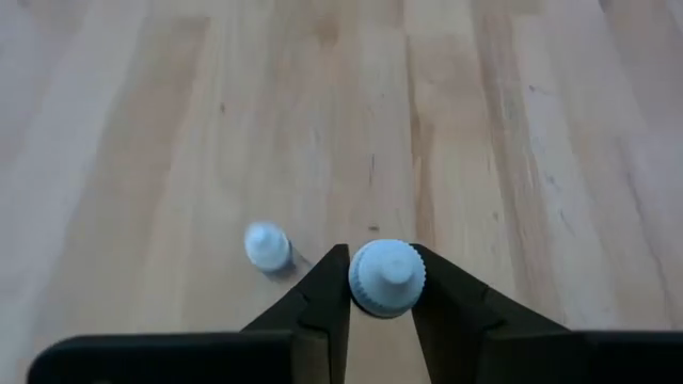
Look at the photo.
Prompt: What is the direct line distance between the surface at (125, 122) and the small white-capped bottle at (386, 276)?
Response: about 204mm

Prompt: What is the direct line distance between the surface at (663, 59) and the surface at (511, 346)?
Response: about 279mm

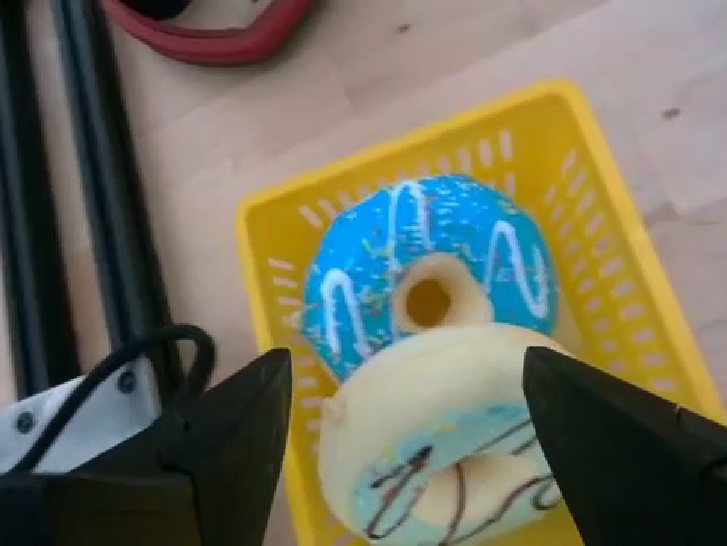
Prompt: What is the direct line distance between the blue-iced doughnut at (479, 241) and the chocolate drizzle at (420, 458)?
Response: about 66mm

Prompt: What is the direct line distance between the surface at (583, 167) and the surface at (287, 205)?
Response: about 99mm

